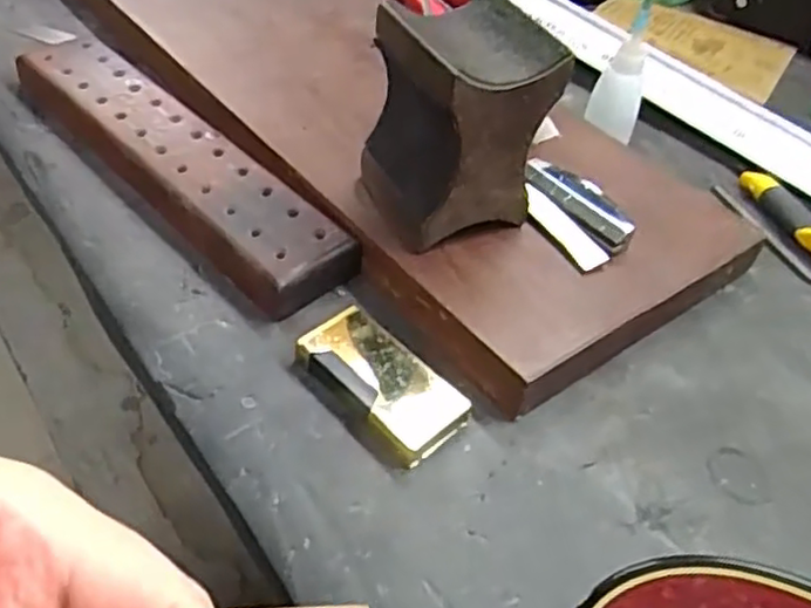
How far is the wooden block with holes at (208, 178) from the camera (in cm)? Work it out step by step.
Edges: (26, 51), (327, 293)
Physical span ~ 20.3 cm
Span in pixels = sqrt((327 - 26)**2 + (293 - 51)**2) = 386 px
Focal length ~ 790 px
Depth = focal length * physical span / span in pixels = 790 * 20.3 / 386 = 41.5 cm
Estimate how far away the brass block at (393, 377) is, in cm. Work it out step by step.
Edges: (310, 330), (443, 444)
Physical span ~ 7.1 cm
Span in pixels = sqrt((443 - 310)**2 + (444 - 330)**2) = 175 px
Depth = focal length * physical span / span in pixels = 790 * 7.1 / 175 = 32.1 cm
